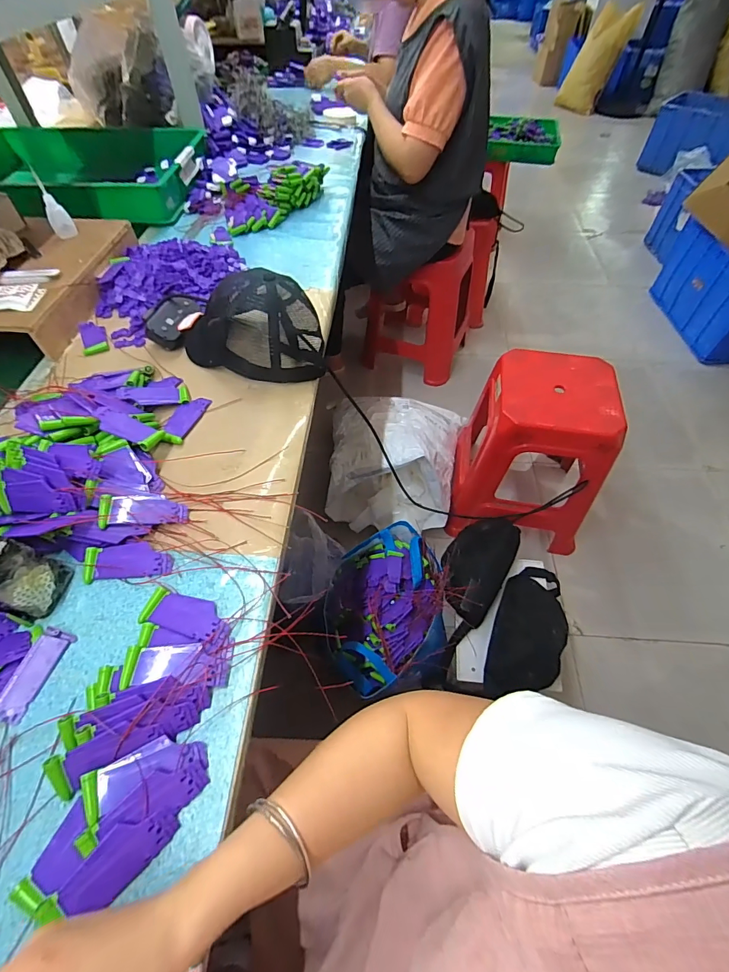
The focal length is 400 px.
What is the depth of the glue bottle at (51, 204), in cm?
71.3
